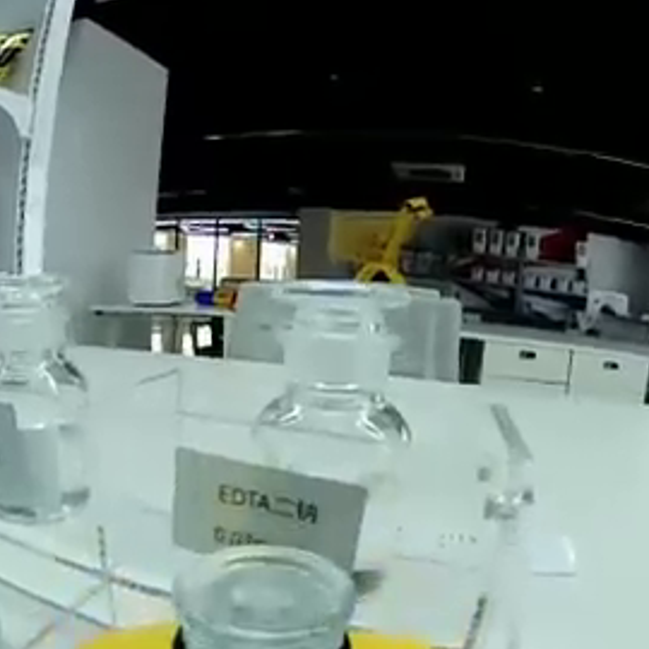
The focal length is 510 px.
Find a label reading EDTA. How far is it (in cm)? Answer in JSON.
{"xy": [268, 510], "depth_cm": 12.4}
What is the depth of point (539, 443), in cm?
51.8
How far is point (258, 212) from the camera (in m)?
5.208
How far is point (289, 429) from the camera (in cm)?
13.0
